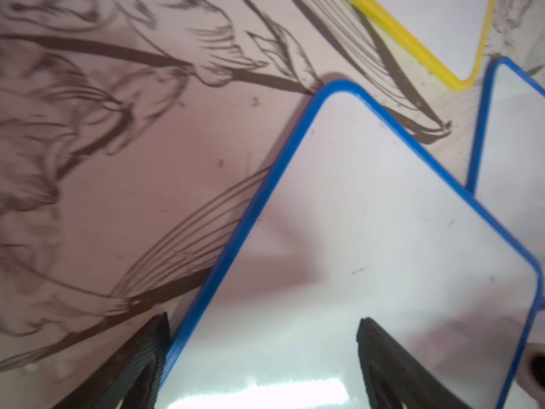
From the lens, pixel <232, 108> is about 3.6 inches away.
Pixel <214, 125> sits 3.6 inches from the camera.
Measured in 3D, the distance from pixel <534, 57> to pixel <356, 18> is 8.0 inches.
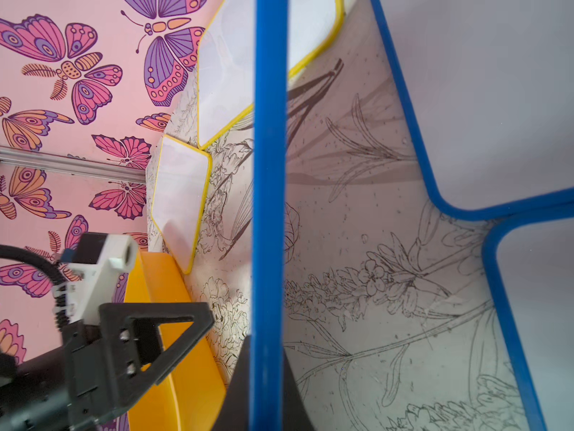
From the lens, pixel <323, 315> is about 8.5 inches away.
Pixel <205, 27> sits 16.9 inches from the camera.
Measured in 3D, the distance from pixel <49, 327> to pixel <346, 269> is 27.8 inches.
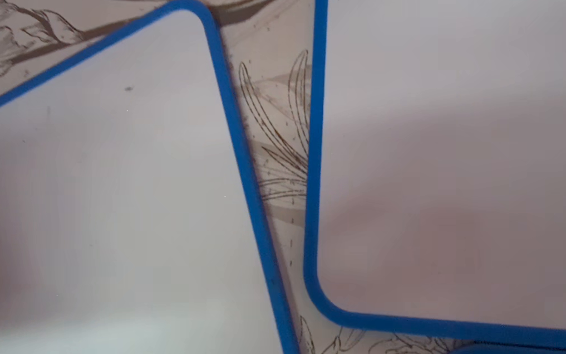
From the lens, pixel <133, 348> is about 6.8 inches away.
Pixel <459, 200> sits 5.4 inches from the camera.
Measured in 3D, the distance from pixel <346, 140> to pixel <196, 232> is 3.1 inches.
